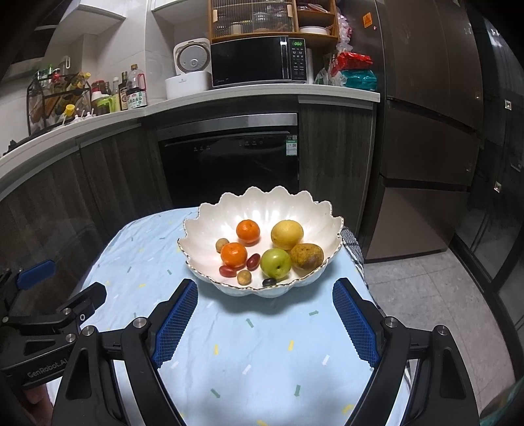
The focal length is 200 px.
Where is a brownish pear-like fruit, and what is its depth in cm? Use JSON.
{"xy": [306, 256], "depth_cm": 28.9}
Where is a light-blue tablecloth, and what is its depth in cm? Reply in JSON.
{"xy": [246, 354], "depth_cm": 21.8}
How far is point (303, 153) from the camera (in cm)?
77.7
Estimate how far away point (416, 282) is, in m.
0.814
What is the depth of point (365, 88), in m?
0.595
